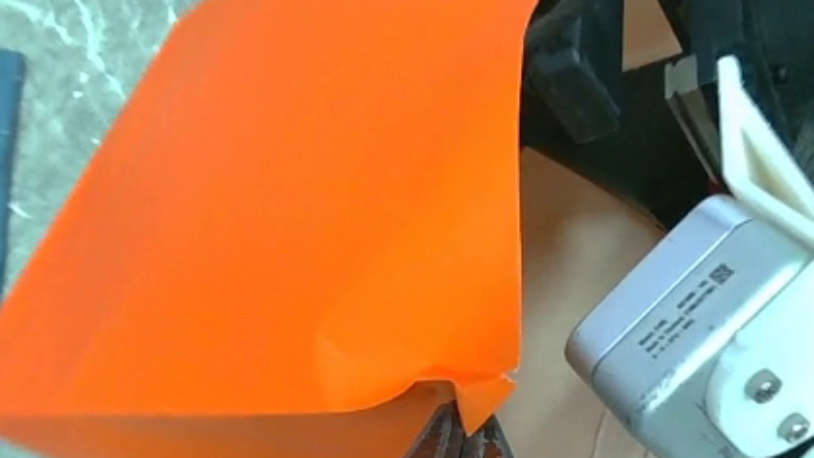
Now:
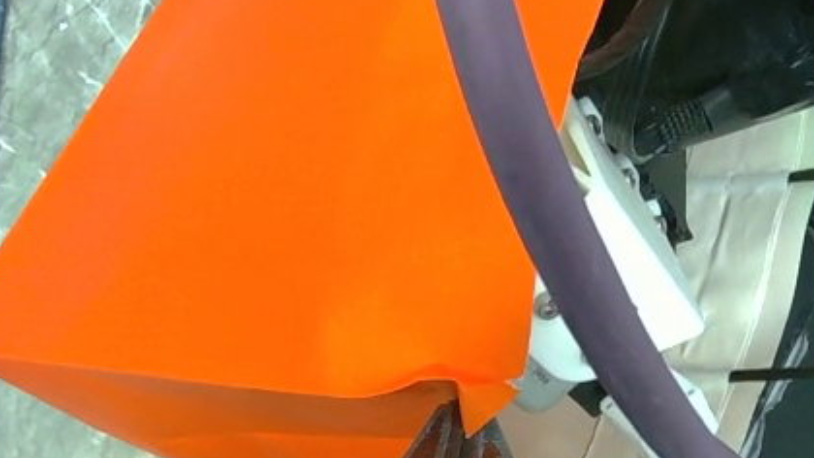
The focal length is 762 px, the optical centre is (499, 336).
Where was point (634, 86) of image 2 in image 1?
moved
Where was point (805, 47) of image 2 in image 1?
moved
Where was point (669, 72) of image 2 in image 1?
moved
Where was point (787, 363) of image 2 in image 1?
hidden
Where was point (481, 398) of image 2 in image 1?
moved
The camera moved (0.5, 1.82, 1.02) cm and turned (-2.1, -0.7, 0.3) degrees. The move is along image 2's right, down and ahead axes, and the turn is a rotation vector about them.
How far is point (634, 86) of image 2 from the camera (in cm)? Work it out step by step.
Match in image 1: it moved, so can't triangulate
Depth ≈ 18.8 cm
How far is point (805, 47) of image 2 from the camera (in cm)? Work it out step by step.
Match in image 1: it moved, so can't triangulate
Depth ≈ 17.7 cm
